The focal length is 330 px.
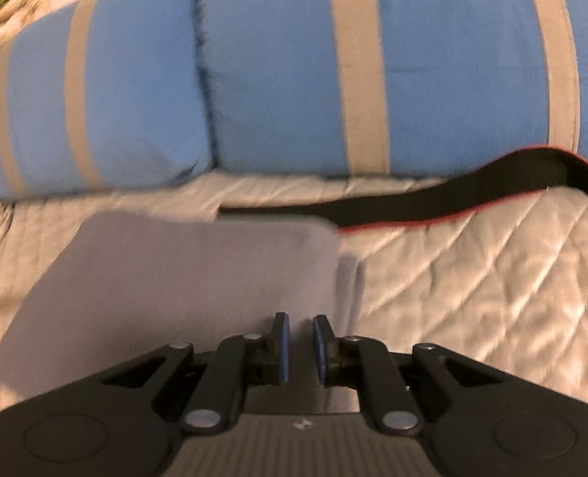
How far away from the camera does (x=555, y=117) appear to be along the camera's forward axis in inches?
9.66

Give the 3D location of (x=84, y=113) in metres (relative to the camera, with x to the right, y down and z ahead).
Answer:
(-0.288, -0.172, 0.375)

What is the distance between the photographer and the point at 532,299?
0.626ft

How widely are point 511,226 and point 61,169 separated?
577 millimetres

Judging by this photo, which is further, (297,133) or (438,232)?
(297,133)

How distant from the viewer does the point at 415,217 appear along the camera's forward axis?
28.4 centimetres

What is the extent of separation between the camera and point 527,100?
25.0 centimetres

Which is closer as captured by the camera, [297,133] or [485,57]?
[485,57]

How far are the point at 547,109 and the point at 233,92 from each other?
332mm

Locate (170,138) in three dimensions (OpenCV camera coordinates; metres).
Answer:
(-0.151, -0.122, 0.377)

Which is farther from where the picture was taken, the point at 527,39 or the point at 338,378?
the point at 527,39

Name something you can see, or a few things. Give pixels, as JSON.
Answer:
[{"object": "cloth", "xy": [176, 279]}]

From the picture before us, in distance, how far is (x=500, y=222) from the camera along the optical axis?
9.48 inches

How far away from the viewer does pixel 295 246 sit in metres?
0.193

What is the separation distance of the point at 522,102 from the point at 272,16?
266 mm

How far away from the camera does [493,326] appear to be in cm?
19.0

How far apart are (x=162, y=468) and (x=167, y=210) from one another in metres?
0.356

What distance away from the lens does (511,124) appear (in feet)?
0.872
